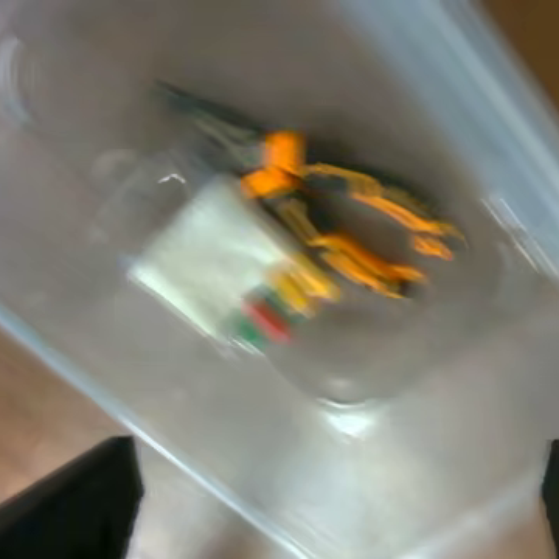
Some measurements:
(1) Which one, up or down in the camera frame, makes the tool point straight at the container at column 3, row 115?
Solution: Looks like up.
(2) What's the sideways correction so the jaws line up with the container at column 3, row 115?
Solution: For the container at column 3, row 115: 6.5 inches left.
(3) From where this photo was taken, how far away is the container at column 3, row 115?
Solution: It's about 9.7 inches away.
